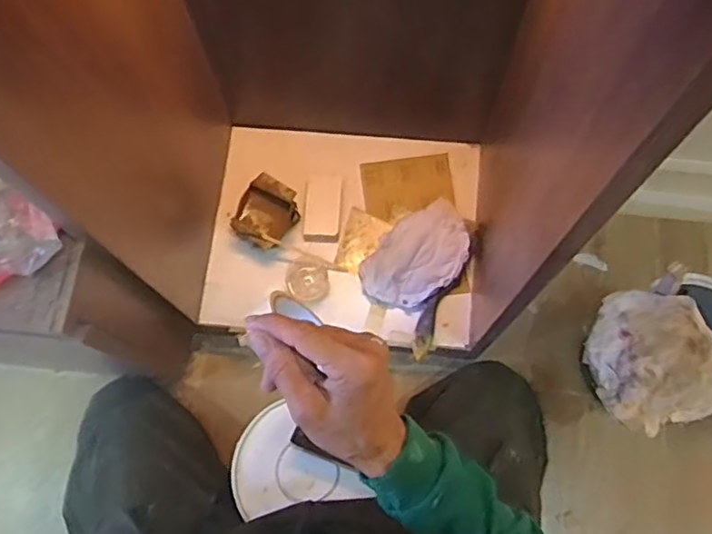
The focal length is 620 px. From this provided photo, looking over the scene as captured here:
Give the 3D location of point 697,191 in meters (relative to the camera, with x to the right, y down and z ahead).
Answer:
(0.684, -0.152, 1.240)

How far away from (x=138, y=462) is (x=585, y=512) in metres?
0.653

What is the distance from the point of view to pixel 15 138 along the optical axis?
1.478 ft

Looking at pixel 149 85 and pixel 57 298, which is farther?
pixel 149 85

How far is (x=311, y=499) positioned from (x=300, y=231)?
0.403 metres

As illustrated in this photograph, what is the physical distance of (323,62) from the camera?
0.849 meters

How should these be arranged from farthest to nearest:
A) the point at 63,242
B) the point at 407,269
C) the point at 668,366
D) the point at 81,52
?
the point at 407,269 → the point at 668,366 → the point at 63,242 → the point at 81,52

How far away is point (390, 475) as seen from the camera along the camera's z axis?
0.447 metres

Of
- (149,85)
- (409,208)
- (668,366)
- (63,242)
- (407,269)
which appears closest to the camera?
(63,242)

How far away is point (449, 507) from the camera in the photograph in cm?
44.1

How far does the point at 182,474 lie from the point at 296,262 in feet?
1.093

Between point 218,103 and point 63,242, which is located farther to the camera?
point 218,103

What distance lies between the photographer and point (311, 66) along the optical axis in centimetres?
86.6

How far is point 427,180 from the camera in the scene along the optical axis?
0.991 meters

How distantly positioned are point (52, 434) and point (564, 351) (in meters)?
0.799

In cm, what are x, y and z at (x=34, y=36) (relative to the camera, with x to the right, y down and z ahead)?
(-24.0, -17.1, 46.8)

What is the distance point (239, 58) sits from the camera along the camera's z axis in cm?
88.9

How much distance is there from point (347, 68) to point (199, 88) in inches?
8.05

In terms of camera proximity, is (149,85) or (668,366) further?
(668,366)

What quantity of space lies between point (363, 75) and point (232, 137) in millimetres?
264

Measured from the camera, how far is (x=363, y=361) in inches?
15.94

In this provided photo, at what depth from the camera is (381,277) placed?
35.89 inches

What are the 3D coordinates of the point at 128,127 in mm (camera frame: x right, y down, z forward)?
(-233, -143, 642)
